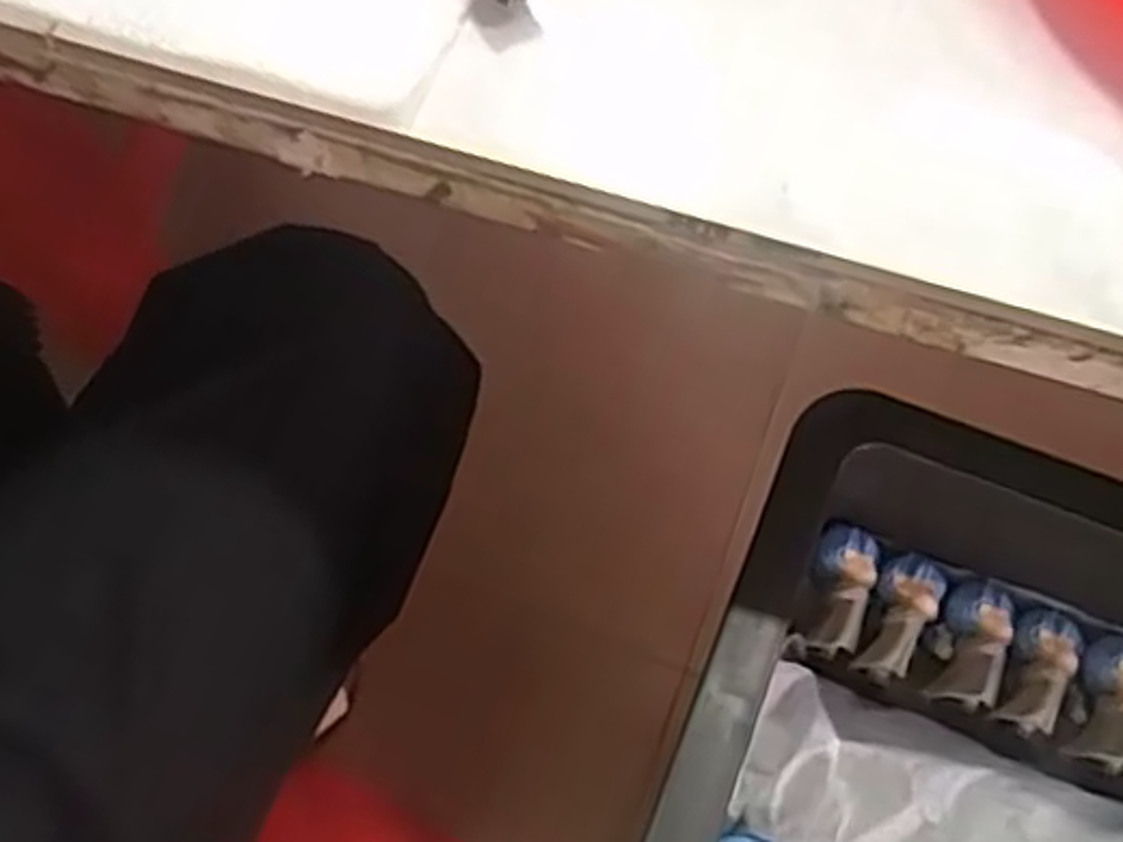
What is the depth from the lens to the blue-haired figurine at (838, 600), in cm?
47.8
